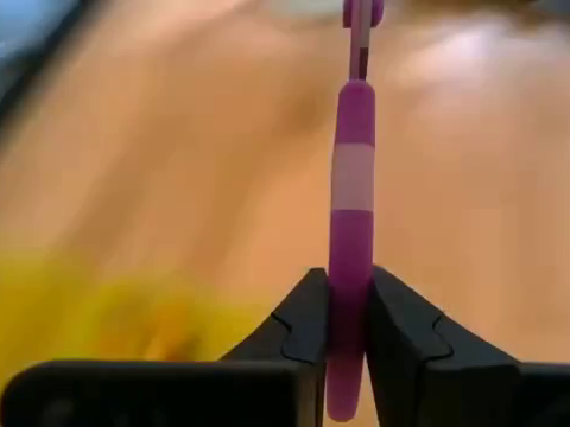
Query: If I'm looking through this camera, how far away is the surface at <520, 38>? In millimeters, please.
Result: 515 millimeters
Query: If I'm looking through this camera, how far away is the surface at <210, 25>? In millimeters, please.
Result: 462 millimeters
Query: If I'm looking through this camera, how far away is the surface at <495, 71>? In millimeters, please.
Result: 478 millimeters
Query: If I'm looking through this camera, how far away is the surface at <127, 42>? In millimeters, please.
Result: 435 millimeters
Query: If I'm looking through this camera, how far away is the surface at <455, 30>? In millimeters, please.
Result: 507 millimeters
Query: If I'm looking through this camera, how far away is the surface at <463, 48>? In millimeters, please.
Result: 492 millimeters
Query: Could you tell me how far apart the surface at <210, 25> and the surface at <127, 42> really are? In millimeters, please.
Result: 98 millimeters
